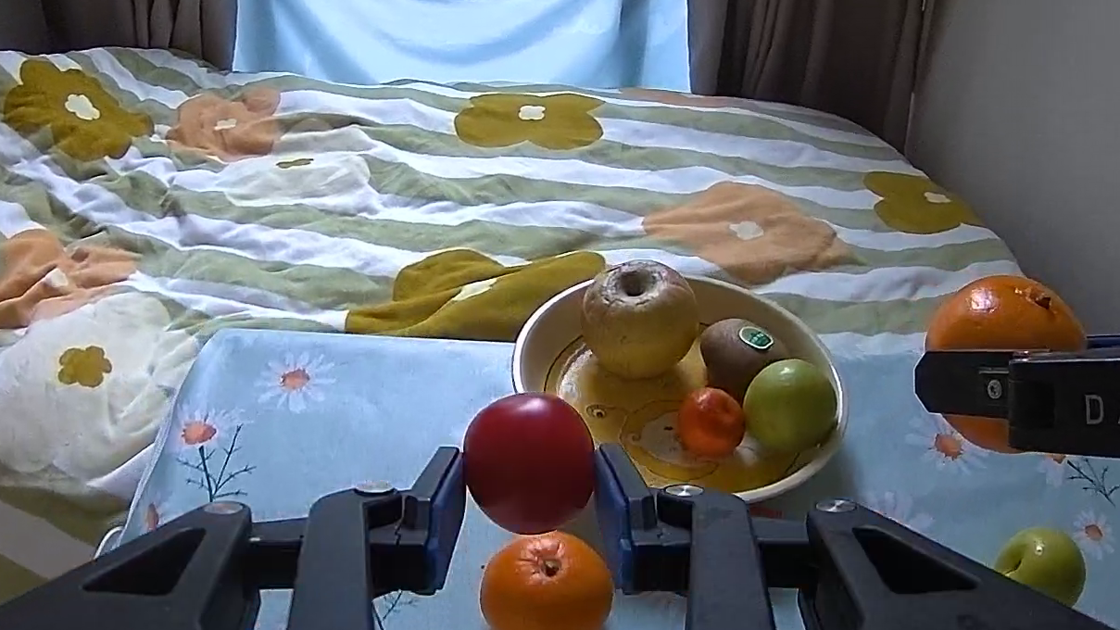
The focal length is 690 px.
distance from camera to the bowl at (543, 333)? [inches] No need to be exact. 17 inches, roughly.
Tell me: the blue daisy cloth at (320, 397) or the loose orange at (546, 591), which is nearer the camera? The loose orange, by the look of it.
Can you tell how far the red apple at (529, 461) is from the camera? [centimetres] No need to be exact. Its depth is about 14 centimetres.
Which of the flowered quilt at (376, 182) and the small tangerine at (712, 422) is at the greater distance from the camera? That's the flowered quilt.
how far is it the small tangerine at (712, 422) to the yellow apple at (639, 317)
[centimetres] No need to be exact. approx 7 centimetres
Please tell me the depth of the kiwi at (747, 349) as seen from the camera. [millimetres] Estimated at 404 millimetres.
